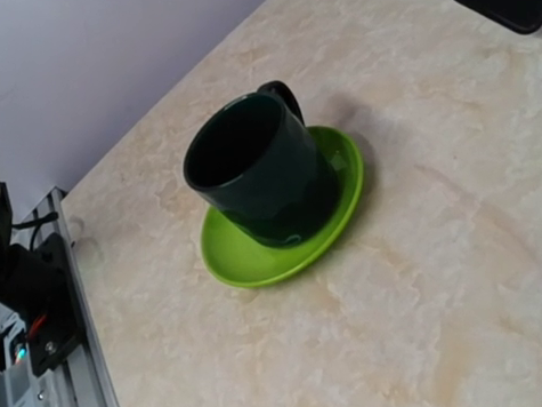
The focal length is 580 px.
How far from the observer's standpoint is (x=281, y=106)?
39.1 centimetres

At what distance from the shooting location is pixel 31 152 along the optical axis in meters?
0.745

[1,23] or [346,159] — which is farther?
[1,23]

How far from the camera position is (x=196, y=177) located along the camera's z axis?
41.8cm

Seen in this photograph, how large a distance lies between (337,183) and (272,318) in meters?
0.110

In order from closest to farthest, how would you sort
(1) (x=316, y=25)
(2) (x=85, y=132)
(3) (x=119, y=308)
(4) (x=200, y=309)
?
(4) (x=200, y=309)
(3) (x=119, y=308)
(1) (x=316, y=25)
(2) (x=85, y=132)

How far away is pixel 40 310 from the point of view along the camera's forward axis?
22.54 inches

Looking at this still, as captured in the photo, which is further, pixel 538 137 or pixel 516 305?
pixel 538 137

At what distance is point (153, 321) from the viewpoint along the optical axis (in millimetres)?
484

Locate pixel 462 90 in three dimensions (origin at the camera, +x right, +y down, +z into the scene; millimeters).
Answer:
(147, -87, 430)

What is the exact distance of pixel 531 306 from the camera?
0.300 m

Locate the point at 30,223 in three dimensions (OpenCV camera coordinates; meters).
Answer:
(-0.275, 0.022, 0.637)

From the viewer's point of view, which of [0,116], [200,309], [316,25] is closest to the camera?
[200,309]

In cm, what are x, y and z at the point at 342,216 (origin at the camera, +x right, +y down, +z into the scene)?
(5.2, 0.9, 41.5)

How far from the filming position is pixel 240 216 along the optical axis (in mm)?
405

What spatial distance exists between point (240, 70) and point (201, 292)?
0.970 ft

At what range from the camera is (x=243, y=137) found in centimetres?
44.3

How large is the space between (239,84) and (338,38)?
126mm

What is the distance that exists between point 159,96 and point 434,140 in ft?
1.534

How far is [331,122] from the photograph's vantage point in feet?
1.644

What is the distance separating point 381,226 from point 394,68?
0.169 metres

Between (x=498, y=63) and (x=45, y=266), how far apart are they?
0.472 m

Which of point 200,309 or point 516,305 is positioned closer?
point 516,305
